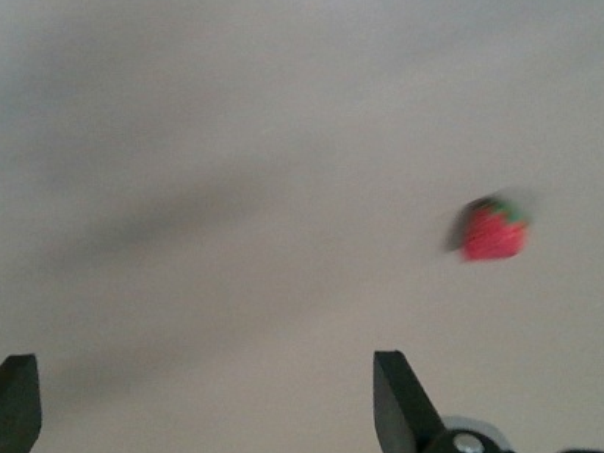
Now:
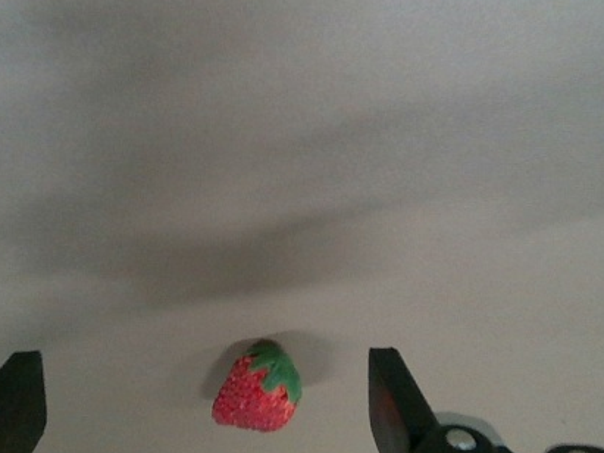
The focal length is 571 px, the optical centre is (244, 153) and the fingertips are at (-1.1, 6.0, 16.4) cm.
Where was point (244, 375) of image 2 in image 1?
[487, 220]
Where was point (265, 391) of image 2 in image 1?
[507, 226]
